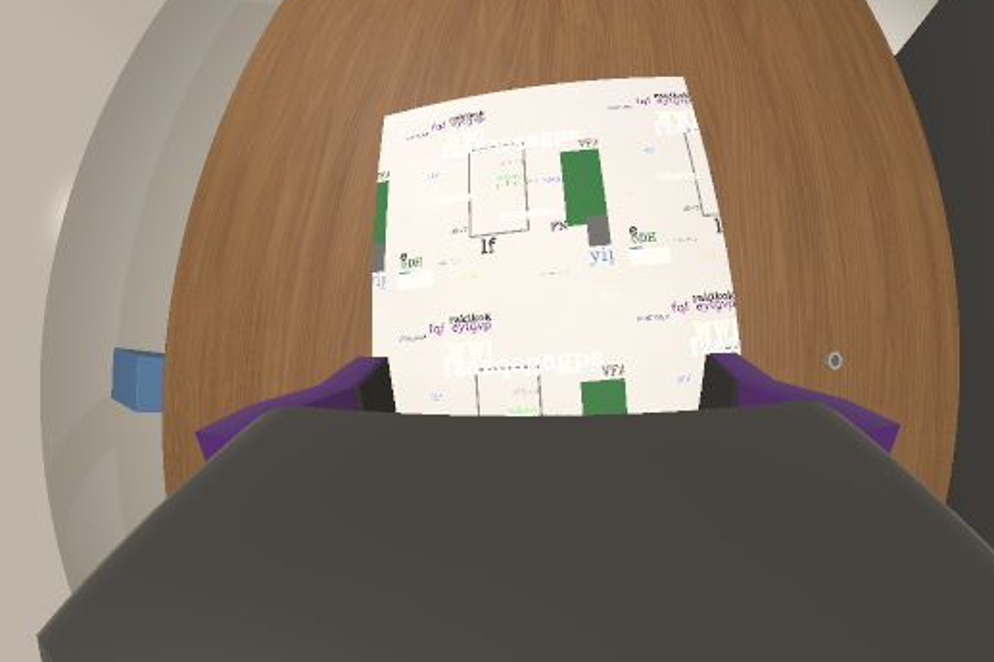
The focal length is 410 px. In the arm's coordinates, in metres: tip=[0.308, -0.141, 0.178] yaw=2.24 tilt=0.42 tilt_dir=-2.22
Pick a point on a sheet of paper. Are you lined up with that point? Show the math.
Sheet of paper: at (549, 252)
Spot straight below the gripper: (565, 382)
Error right in the image ≈ -0.008 m
Error up in the image ≈ 0.071 m
Image right, in the arm's axes = (cos(yaw), sin(yaw)) = (cos(2.24), sin(2.24)) = (-0.620, 0.784)
Image up, in the arm's axes = (-sin(yaw), cos(yaw)) = (-0.784, -0.620)
Move = error right × image right + error up × image up = -0.008 × (-0.620, 0.784) + 0.071 × (-0.784, -0.620) = (-0.051, -0.050) m
New position = tip + move = (0.308, -0.141) + (-0.051, -0.050) = (0.257, -0.191) m
Distance to move = √((-0.051)² + (-0.050)²) = 0.071 m
Lined up (within 0.02 m)? 0.071 ≥ 0.02, so no
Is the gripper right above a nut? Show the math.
Nut: at (837, 361)
Spot straight below the gripper: (565, 382)
Error right in the image ≈ 0.161 m
Error up in the image ≈ 0.004 m
Image right, in the arm's axes = (cos(yaw), sin(yaw)) = (cos(2.24), sin(2.24)) = (-0.620, 0.784)
Image up, in the arm's axes = (-sin(yaw), cos(yaw)) = (-0.784, -0.620)
Move = error right × image right + error up × image up = 0.161 × (-0.620, 0.784) + 0.004 × (-0.784, -0.620) = (-0.103, 0.124) m
New position = tip + move = (0.308, -0.141) + (-0.103, 0.124) = (0.205, -0.017) m
Distance to move = √((-0.103)² + 0.124²) = 0.161 m
Lined up (within 0.02 m)? 0.161 ≥ 0.02, so no
